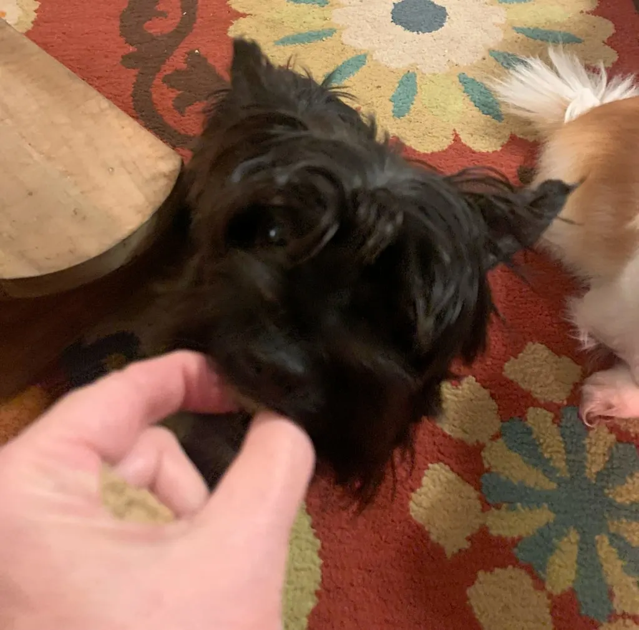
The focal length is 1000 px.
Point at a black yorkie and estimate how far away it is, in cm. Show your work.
Location: (334, 272)
Opposite edges: (302, 74), (366, 499)
Span in pixels = sqrt((366 - 302)^2 + (499 - 74)^2) = 430 px
Physical span: about 19.0 cm
Depth = focal length * physical span / span in pixels = 1000 * 19.0 / 430 = 44.2 cm
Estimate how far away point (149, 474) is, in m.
0.368
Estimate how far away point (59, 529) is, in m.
0.311
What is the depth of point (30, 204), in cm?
51.8
